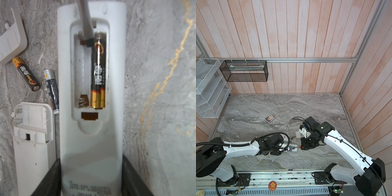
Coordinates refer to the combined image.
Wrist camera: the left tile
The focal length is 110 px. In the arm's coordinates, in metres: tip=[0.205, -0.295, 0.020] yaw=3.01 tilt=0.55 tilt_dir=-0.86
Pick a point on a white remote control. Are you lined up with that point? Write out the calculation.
White remote control: at (91, 144)
Going straight down, the gripper lands at: (89, 164)
Gap right in the image ~ 0.007 m
Gap up in the image ~ 0.024 m
Image right, in the arm's axes = (cos(yaw), sin(yaw)) = (cos(3.01), sin(3.01)) = (-0.991, 0.131)
Image up, in the arm's axes = (-sin(yaw), cos(yaw)) = (-0.131, -0.991)
Move = gap right * image right + gap up * image up = 0.007 * (-0.991, 0.131) + 0.024 * (-0.131, -0.991) = (-0.010, -0.023) m
New position = tip + move = (0.205, -0.295) + (-0.010, -0.023) = (0.195, -0.318) m
Distance to move = sqrt((-0.010)**2 + (-0.023)**2) = 0.025 m
Lined up (within 0.02 m)? 0.025 >= 0.02, so no
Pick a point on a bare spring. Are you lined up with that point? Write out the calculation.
Bare spring: at (82, 101)
Going straight down, the gripper lands at: (89, 164)
Gap right in the image ~ -0.002 m
Gap up in the image ~ 0.051 m
Image right, in the arm's axes = (cos(yaw), sin(yaw)) = (cos(3.01), sin(3.01)) = (-0.991, 0.131)
Image up, in the arm's axes = (-sin(yaw), cos(yaw)) = (-0.131, -0.991)
Move = gap right * image right + gap up * image up = -0.002 * (-0.991, 0.131) + 0.051 * (-0.131, -0.991) = (-0.005, -0.051) m
New position = tip + move = (0.205, -0.295) + (-0.005, -0.051) = (0.200, -0.346) m
Distance to move = sqrt((-0.005)**2 + (-0.051)**2) = 0.051 m
Lined up (within 0.02 m)? 0.051 >= 0.02, so no
